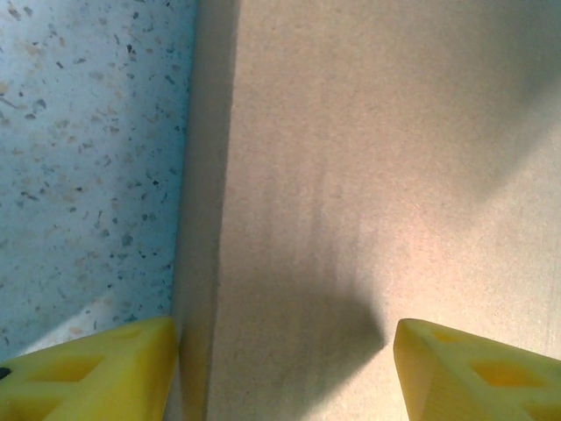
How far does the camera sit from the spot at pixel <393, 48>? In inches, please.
3.7 in.
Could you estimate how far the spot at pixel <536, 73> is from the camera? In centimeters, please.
12.7 cm.
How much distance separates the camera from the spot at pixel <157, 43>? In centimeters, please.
10.9 cm.
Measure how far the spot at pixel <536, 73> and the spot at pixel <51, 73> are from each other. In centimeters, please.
16.4 cm.
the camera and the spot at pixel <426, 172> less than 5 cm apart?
No.
